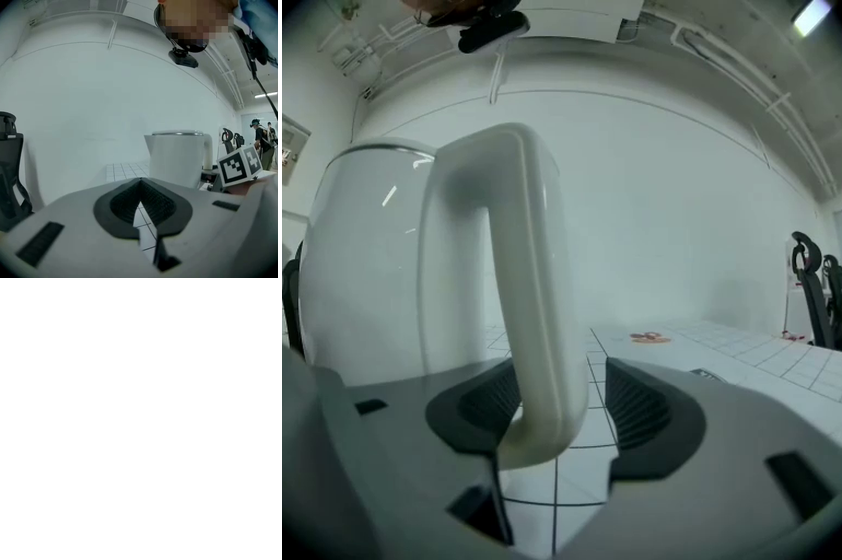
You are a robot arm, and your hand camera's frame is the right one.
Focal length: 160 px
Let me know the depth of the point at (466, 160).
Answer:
6.0 cm
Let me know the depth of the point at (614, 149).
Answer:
66.5 cm
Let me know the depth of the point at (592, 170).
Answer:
65.8 cm
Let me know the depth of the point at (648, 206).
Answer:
66.9 cm
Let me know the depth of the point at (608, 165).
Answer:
66.2 cm
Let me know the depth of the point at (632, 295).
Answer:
66.3 cm
